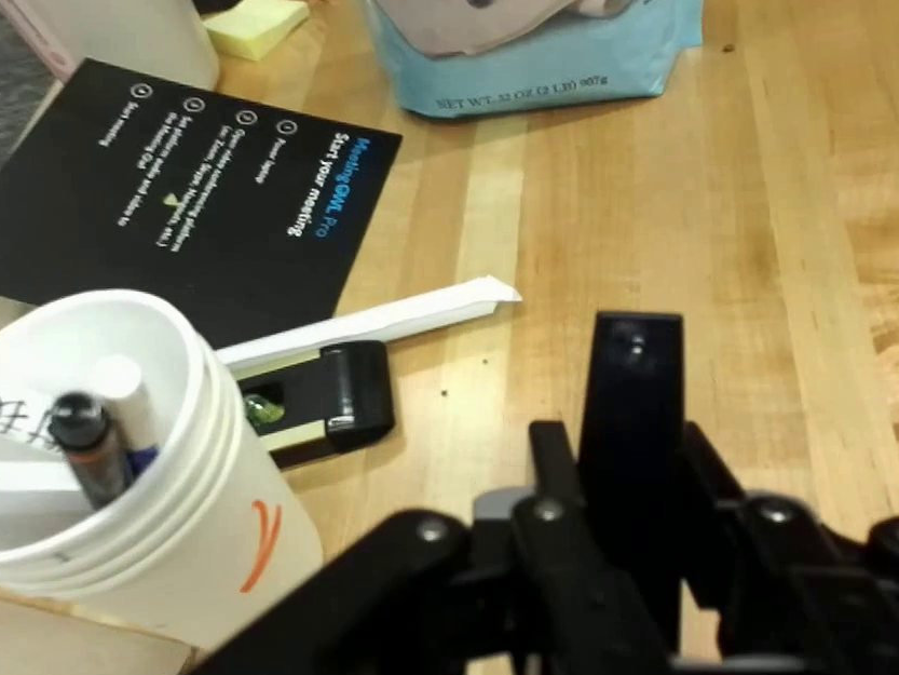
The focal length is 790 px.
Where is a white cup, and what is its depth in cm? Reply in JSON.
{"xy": [248, 539], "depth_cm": 22.7}
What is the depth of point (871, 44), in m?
0.38
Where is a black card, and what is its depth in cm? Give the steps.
Location: (217, 215)
Opposite edges: (0, 170), (356, 255)
Span in the image = sqrt((356 - 0)^2 + (255 - 170)^2) = 366 px
Physical span ≈ 17.4 cm
Depth = focal length * physical span / span in the image = 790 * 17.4 / 366 = 37.6 cm
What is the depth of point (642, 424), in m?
0.15
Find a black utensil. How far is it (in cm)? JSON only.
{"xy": [636, 368], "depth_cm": 15.2}
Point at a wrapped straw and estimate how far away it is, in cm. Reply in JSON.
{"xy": [391, 316], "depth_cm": 32.6}
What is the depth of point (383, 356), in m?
0.32
